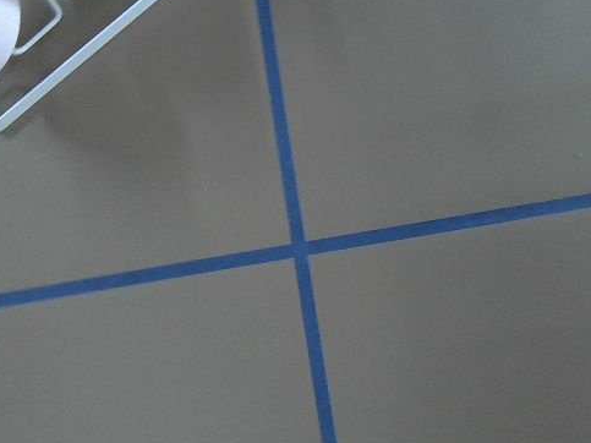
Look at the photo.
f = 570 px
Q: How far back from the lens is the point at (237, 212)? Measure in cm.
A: 40.7 cm
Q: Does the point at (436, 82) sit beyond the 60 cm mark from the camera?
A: No
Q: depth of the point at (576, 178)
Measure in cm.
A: 40.2 cm
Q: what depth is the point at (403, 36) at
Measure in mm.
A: 414 mm
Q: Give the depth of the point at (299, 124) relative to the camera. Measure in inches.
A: 16.2 in
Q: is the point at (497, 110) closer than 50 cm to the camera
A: Yes
